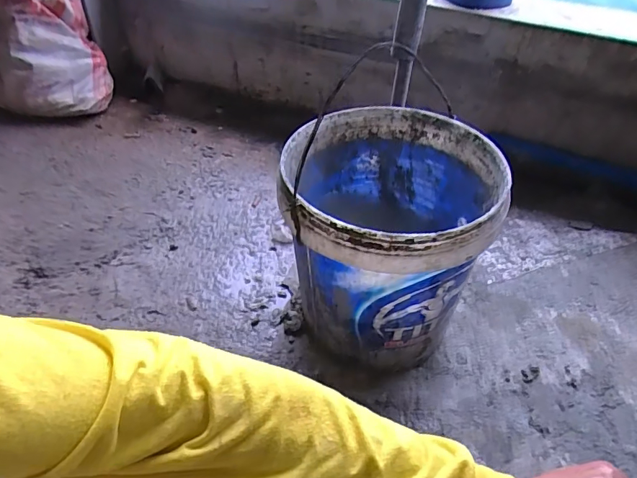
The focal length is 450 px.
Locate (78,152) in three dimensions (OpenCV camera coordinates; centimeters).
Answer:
(-58.3, -21.1, 109.6)

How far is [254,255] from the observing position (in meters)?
0.908

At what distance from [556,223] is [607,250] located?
118 millimetres

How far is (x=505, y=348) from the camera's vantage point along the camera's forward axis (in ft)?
2.496

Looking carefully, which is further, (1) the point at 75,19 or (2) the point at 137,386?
(1) the point at 75,19

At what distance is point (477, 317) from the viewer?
0.803m

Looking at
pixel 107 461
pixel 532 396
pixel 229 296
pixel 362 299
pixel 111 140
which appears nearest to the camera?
pixel 107 461

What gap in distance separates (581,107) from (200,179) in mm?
891

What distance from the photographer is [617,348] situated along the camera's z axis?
30.29 inches

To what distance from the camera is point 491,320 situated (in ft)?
2.618

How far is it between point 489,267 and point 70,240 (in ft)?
2.753

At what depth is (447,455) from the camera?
0.302 m

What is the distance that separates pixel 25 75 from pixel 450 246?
1.130 m

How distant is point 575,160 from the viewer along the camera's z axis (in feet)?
3.596

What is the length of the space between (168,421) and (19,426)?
0.238ft

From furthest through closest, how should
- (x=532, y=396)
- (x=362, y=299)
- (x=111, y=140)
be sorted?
(x=111, y=140)
(x=532, y=396)
(x=362, y=299)

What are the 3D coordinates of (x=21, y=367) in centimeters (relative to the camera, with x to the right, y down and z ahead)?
(-13.7, 5.9, 20.8)

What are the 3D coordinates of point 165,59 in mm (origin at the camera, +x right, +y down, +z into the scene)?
(-430, -505, 1268)

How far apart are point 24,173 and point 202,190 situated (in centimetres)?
41.8

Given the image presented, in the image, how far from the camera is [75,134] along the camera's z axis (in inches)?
45.65

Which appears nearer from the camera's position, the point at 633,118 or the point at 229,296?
the point at 229,296

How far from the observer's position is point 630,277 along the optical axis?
2.985 ft

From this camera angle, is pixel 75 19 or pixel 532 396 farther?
pixel 75 19
